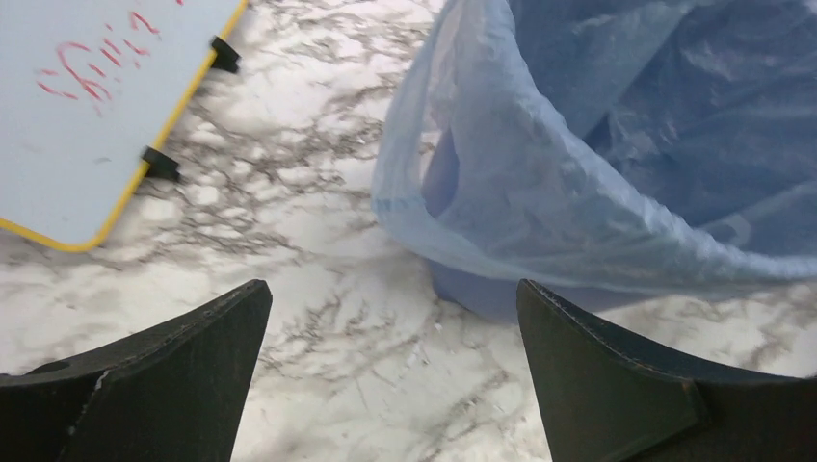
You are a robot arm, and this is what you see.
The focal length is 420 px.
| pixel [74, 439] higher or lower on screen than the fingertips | lower |
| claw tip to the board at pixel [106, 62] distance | 0.365 m |
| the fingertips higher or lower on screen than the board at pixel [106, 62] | lower |
